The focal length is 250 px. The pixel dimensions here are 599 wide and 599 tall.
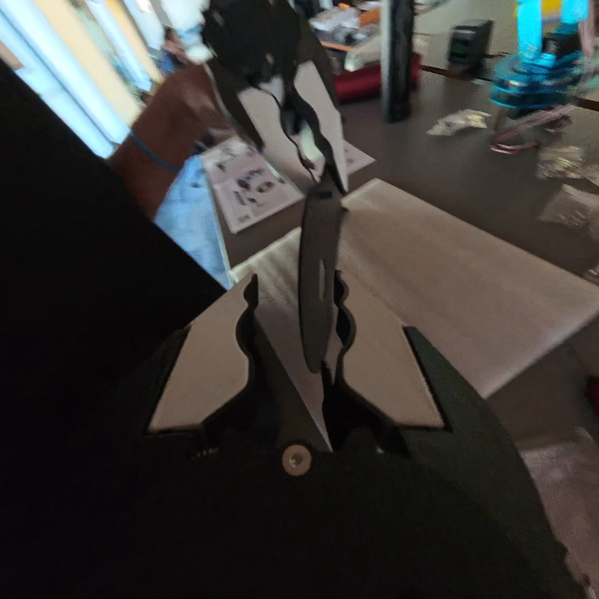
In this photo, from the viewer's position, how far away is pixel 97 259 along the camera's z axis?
0.535ft

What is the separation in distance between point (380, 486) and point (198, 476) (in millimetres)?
35

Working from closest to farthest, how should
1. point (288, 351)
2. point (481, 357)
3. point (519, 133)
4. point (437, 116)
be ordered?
1. point (481, 357)
2. point (288, 351)
3. point (519, 133)
4. point (437, 116)

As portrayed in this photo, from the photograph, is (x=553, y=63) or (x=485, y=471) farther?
(x=553, y=63)

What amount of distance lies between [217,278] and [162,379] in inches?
82.05

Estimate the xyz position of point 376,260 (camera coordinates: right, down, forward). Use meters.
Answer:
(0.098, -0.050, 0.319)

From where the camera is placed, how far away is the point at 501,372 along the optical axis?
215 millimetres

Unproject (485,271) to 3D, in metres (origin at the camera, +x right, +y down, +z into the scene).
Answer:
(0.200, -0.030, 0.270)

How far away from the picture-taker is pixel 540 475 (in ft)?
0.572

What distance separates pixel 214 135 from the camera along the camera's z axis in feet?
5.092

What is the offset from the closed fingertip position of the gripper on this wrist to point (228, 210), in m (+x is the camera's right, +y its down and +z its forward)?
(-0.138, -0.160, 0.343)

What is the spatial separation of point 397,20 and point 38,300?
58.7 cm

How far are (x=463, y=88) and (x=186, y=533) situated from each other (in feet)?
2.417

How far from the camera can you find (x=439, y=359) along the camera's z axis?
0.262 feet

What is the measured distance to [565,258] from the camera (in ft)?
0.834

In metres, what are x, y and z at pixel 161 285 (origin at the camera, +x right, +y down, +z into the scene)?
(-0.137, -0.014, 0.250)

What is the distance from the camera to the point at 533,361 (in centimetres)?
21.3

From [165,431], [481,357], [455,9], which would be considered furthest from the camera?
[455,9]

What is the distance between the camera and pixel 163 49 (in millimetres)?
3869

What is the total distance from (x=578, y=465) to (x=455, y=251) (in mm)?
209

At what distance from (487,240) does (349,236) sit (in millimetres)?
162

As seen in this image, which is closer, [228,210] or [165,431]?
[165,431]

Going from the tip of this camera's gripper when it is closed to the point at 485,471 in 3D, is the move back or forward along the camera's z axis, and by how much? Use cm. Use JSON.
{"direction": "back", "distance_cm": 9.9}

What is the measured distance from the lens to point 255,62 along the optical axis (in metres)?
0.190

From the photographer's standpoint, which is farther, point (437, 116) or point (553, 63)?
point (437, 116)

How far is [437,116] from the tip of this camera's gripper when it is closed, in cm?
52.6

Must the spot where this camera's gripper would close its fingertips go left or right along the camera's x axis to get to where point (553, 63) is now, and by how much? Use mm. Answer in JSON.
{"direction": "right", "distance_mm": 321}
